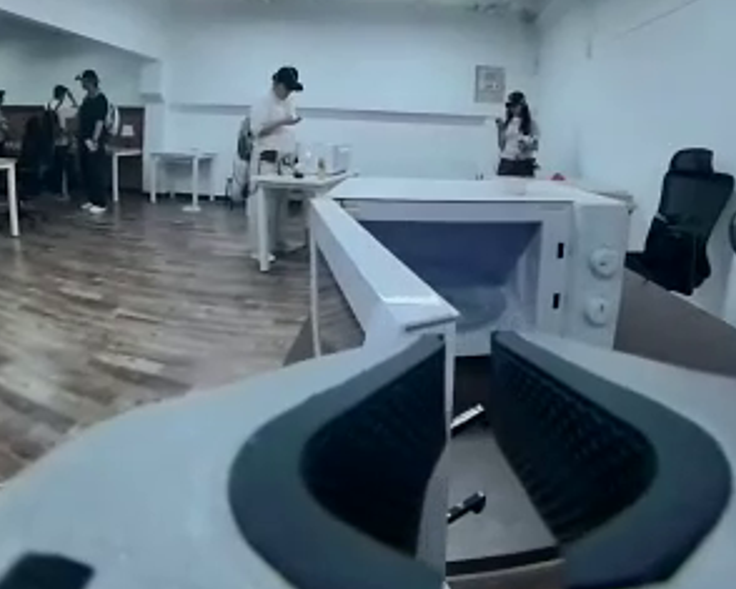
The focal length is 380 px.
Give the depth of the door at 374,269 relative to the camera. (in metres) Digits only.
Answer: 0.23
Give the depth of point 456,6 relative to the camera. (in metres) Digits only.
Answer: 4.04
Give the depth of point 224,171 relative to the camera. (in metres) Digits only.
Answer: 5.39
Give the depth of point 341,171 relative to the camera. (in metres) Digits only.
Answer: 3.03
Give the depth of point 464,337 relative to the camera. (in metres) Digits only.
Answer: 0.57
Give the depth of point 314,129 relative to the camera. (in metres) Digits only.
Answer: 5.02
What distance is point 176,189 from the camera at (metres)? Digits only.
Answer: 5.54
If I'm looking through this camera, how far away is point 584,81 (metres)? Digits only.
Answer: 2.95
